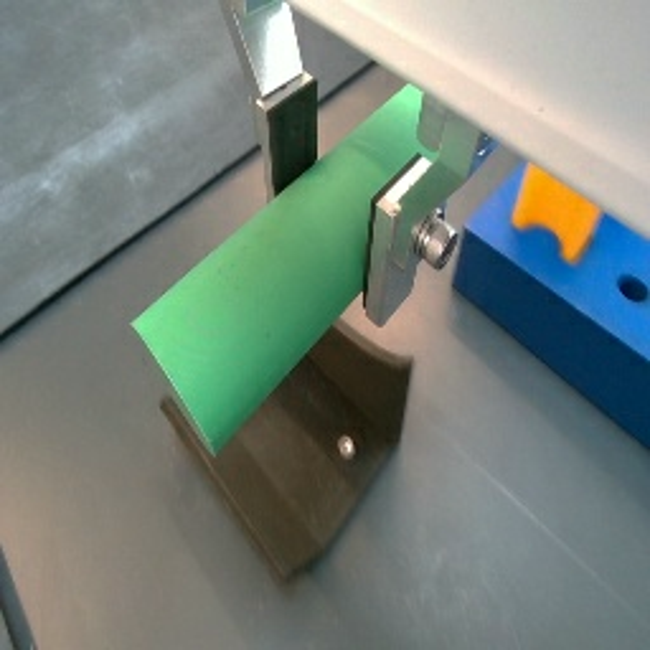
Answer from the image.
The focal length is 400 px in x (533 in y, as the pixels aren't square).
How far back is the spot at pixel (74, 100) relative to the spot at pixel (501, 476), as seen by the camera in m?
roughly 0.114 m
Check which of the spot at pixel (283, 313) and the spot at pixel (52, 590) is farther from the camera.
the spot at pixel (52, 590)
Which has the larger distance to the camera, the spot at pixel (196, 328) or the spot at pixel (638, 331)?
the spot at pixel (638, 331)
Along the viewing direction, how far away is the spot at pixel (412, 470) in m?
roughly 0.263 m
